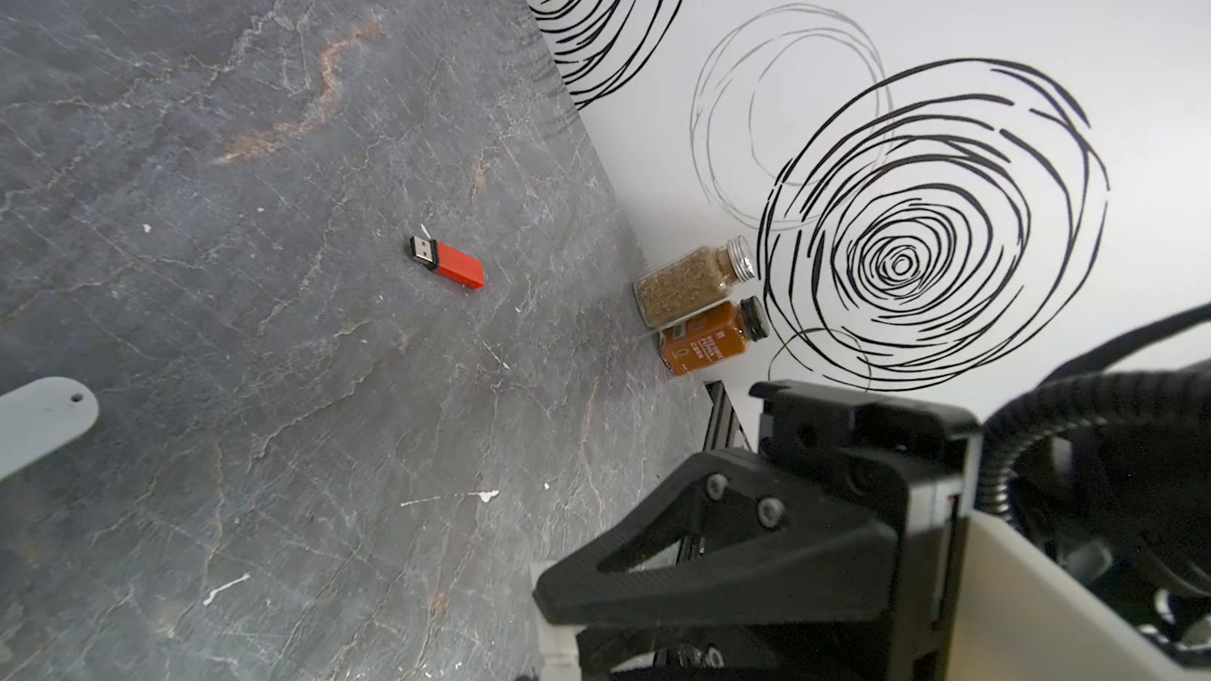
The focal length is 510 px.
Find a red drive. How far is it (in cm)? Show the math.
Location: (439, 256)
Endpoints: (410, 244), (484, 279)
Apparent size = sqrt((484 - 410)^2 + (279 - 244)^2) = 82 px
Actual size ≈ 5.0 cm
Depth = focal length * actual size / apparent size = 510 * 5.0 / 82 = 31.1 cm
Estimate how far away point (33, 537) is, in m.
0.140
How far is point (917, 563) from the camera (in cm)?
11.8
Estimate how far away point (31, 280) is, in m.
0.154
